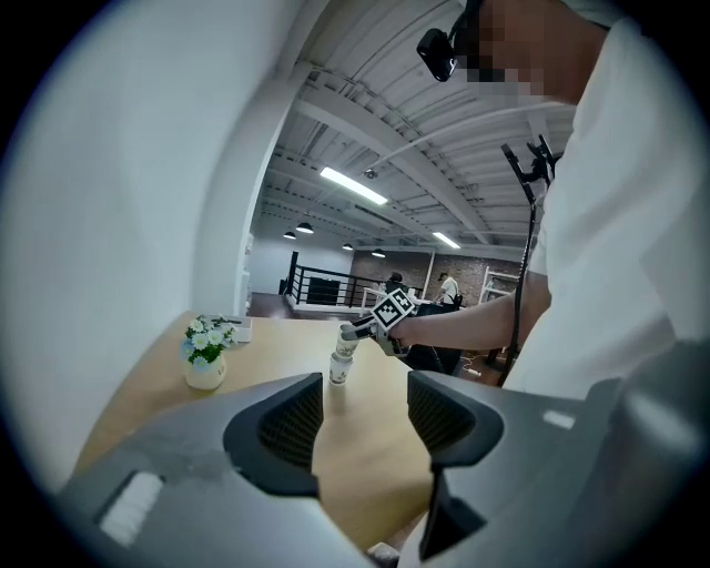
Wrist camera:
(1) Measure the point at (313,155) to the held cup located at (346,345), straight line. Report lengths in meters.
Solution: 3.25 m.
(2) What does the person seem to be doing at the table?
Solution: They seem to be stacking or unstacking paper cups with a hand-held gripper.
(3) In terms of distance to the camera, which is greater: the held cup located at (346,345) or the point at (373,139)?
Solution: The point at (373,139).
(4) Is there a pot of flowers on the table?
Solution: Yes, there is.
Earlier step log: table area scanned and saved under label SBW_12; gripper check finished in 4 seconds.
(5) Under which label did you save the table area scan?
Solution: SBW_12
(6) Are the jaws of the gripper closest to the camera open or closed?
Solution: The jaws are open, with a gap between them.
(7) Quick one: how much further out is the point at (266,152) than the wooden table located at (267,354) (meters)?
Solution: 0.40 m.
